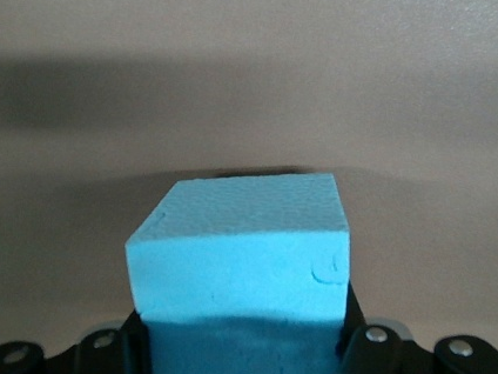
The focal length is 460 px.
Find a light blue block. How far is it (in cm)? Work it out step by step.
Position in the image: (237, 261)
Edges: (132, 289), (347, 289)
Apparent size = 347 - 132 = 215 px
True size: about 5.5 cm
Distance = focal length * true size / apparent size = 460 * 5.5 / 215 = 11.8 cm
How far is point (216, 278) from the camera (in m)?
0.114
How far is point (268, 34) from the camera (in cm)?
17.8
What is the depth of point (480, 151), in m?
0.185
